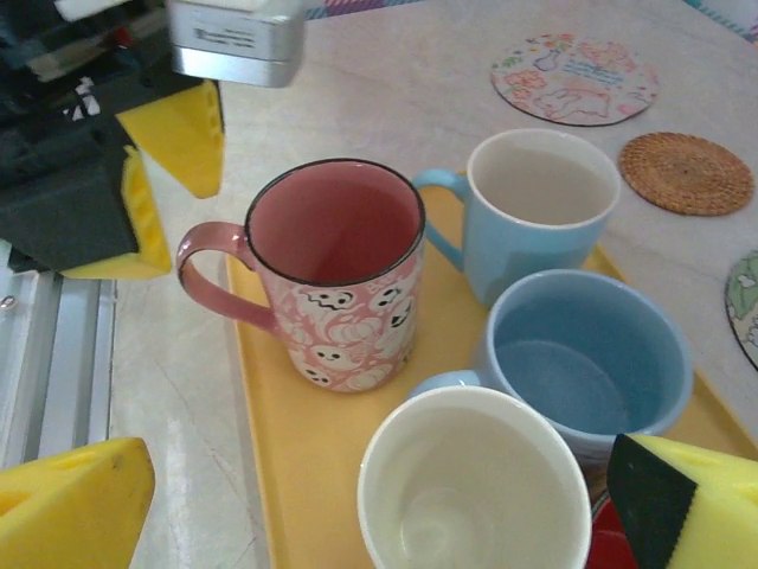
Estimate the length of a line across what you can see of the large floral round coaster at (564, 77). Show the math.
Physical size ≈ 17.0 cm
Edge pixels: (493, 64), (655, 96)
Size in pixels = √((655 − 493)² + (96 − 64)²) = 165 px
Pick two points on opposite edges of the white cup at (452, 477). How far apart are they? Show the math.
Physical size ≈ 7.9 cm
Edge pixels: (359, 477), (582, 477)
Size in pixels = 582 − 359 = 223 px
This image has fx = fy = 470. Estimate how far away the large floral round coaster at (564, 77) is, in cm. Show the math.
Distance = focal length × physical size ÷ size in pixels = 470 × 17.0 ÷ 165 = 48.4 cm
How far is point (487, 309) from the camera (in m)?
0.328
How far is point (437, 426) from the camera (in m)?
0.202
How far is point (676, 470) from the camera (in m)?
0.073
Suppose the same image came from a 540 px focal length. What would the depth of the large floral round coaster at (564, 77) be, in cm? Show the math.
Distance = focal length × physical size ÷ size in pixels = 540 × 17.0 ÷ 165 = 55.6 cm
